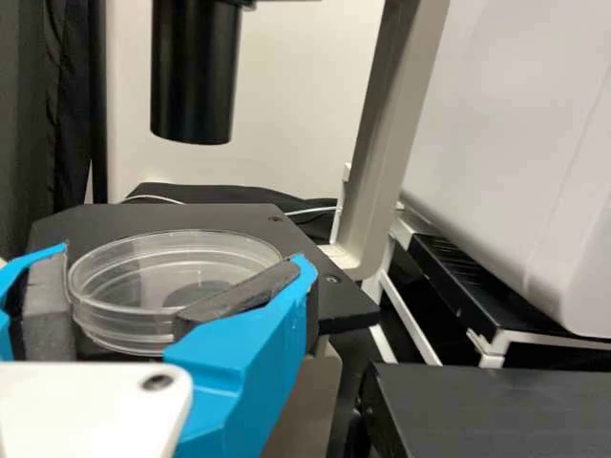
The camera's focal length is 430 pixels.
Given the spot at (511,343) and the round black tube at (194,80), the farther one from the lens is the spot at (511,343).
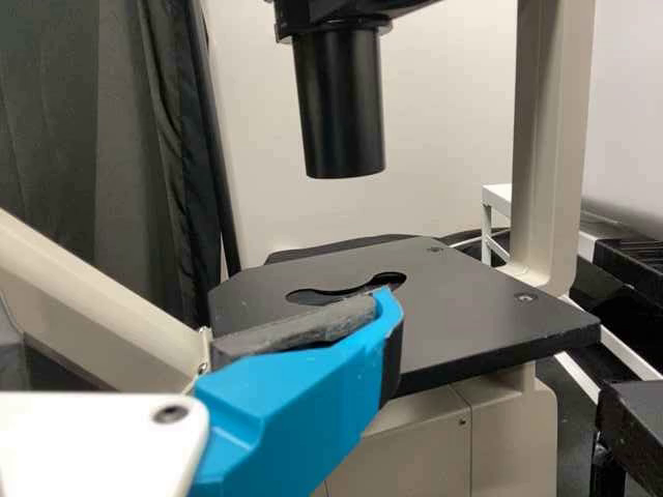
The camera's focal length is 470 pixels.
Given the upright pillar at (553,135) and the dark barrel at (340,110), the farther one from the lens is the upright pillar.
